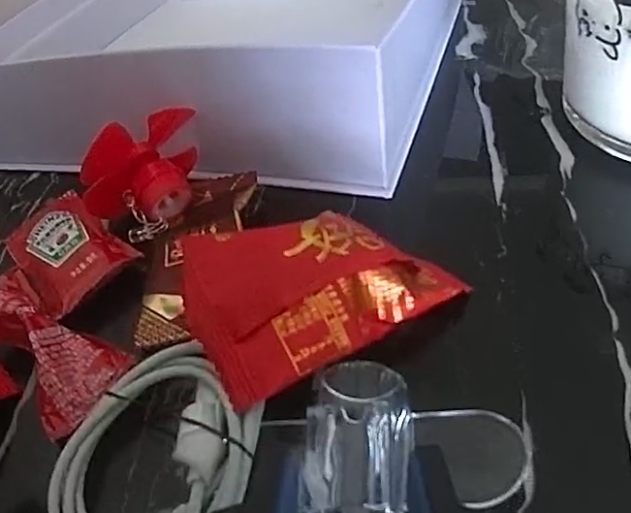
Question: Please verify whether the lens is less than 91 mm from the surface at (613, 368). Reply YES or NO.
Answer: NO

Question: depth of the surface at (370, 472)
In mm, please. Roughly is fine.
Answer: 115 mm

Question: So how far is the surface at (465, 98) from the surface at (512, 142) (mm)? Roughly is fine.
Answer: 40 mm

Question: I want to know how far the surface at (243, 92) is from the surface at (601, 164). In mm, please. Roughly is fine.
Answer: 142 mm

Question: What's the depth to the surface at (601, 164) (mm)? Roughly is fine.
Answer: 219 mm

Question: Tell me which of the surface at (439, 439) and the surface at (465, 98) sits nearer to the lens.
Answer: The surface at (439, 439)

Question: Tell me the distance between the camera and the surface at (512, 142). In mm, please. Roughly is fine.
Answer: 236 mm

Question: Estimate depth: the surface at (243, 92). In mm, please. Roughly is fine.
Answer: 204 mm

